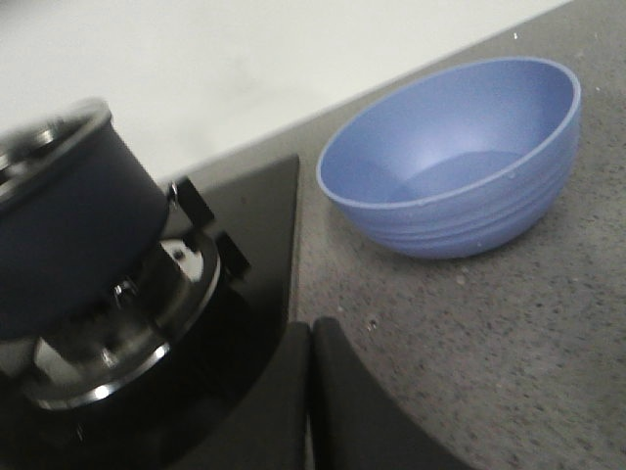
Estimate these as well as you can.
### Does the gap between the lens and the spot at pixel (x=467, y=373) exceed 110 millimeters?
yep

### Which sits closer to the camera, the spot at pixel (x=478, y=436) or the light blue bowl at pixel (x=460, y=158), in this frame?
spot at pixel (x=478, y=436)

### Going by depth from the camera, is the spot at pixel (x=348, y=32) the nearer one relative to the spot at pixel (x=534, y=292)?
nope

